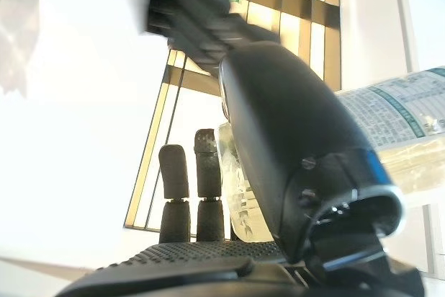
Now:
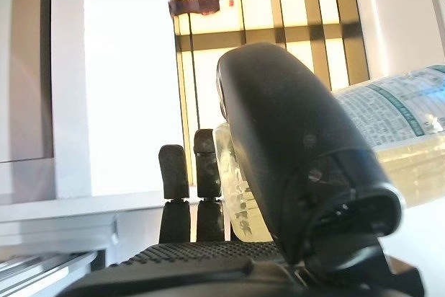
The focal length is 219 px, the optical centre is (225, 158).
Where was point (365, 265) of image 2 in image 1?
on the gripper
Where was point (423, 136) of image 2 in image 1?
moved
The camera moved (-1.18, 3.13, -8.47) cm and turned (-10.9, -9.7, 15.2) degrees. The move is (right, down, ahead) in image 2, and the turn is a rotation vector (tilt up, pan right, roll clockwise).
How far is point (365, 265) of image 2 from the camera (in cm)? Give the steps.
Same point in image 1: it moves with the camera, so can't triangulate
Depth by eye ≈ 4.6 cm
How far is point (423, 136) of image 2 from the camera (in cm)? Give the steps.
Same point in image 1: it moved, so can't triangulate
Depth by eye ≈ 7.5 cm
